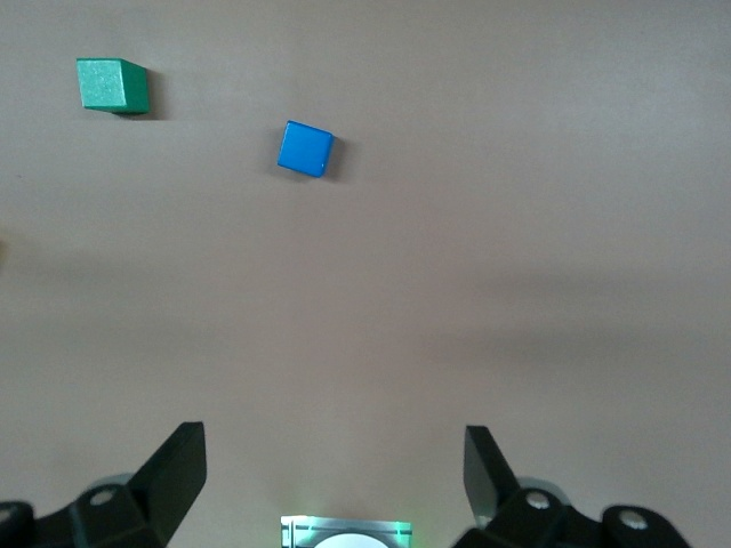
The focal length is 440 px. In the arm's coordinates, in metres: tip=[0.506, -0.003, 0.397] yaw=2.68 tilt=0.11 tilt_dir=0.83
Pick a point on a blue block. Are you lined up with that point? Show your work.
Blue block: at (305, 145)
Where the gripper would land: (366, 252)
Offset right in the image ≈ -0.063 m
Offset up in the image ≈ 0.127 m
Image right, in the arm's axes = (cos(yaw), sin(yaw)) = (cos(2.68), sin(2.68)) = (-0.895, 0.445)
Image up, in the arm's axes = (-sin(yaw), cos(yaw)) = (-0.445, -0.895)
Move = offset right × image right + offset up × image up = -0.063 × (-0.895, 0.445) + 0.127 × (-0.445, -0.895) = (0.000, -0.142) m
Goal = tip + move = (0.506, -0.003) + (0.000, -0.142) = (0.506, -0.145) m
Distance to move = √(0.000² + (-0.142)²) = 0.142 m
Lined up (within 0.02 m)? 0.142 ≥ 0.02, so no
